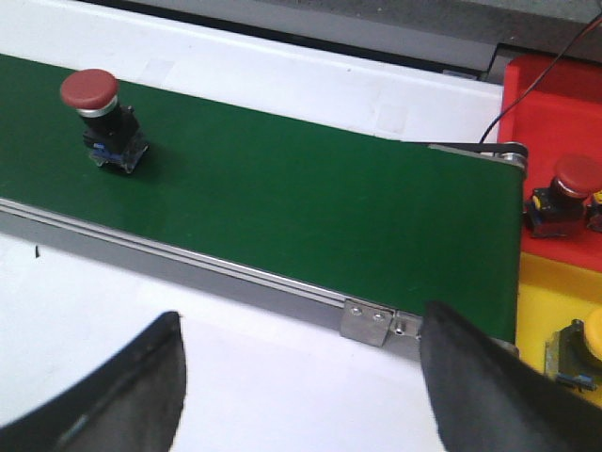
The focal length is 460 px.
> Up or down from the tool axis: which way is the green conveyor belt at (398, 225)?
Move the gripper down.
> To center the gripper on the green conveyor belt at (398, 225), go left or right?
Right, that's it.
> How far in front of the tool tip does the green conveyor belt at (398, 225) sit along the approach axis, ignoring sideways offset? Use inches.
8.6 inches in the pointing direction.
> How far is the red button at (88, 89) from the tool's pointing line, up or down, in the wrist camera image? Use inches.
A correction of 1.6 inches up.
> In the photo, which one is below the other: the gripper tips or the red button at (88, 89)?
In the photo, the gripper tips are below the red button at (88, 89).
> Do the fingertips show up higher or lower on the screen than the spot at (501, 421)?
In the photo, the fingertips appear higher than the spot at (501, 421).
